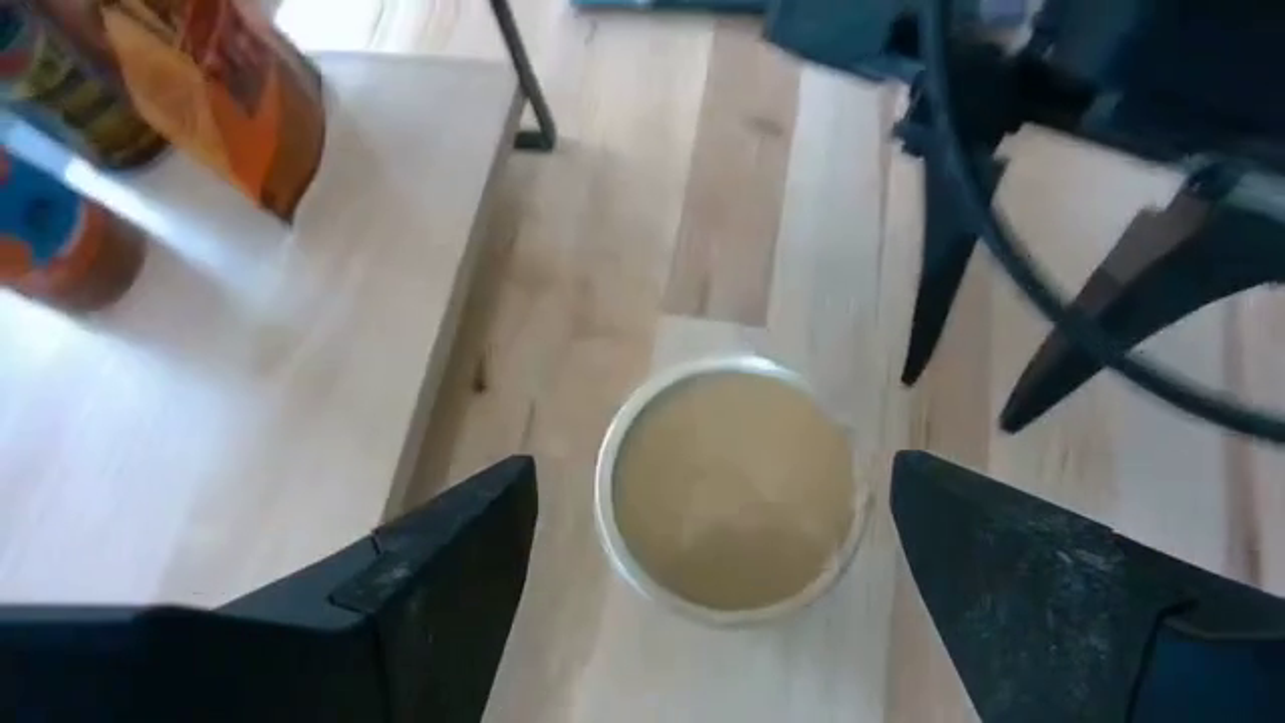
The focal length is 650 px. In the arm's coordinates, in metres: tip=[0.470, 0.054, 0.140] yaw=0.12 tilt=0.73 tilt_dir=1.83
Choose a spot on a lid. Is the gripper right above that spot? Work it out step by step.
Lid: at (733, 505)
Spot straight below the gripper: (715, 513)
Error right in the image ≈ 0.004 m
Error up in the image ≈ 0.002 m
Image right, in the arm's axes = (cos(yaw), sin(yaw)) = (cos(0.12), sin(0.12)) = (0.993, 0.120)
Image up, in the arm's axes = (-sin(yaw), cos(yaw)) = (-0.120, 0.993)
Move = error right × image right + error up × image up = 0.004 × (0.993, 0.120) + 0.002 × (-0.120, 0.993) = (0.004, 0.002) m
Goal = tip + move = (0.470, 0.054) + (0.004, 0.002) = (0.474, 0.056) m
Distance to move = √(0.004² + 0.002²) = 0.004 m
Lined up (within 0.02 m)? 0.004 < 0.02, so yes
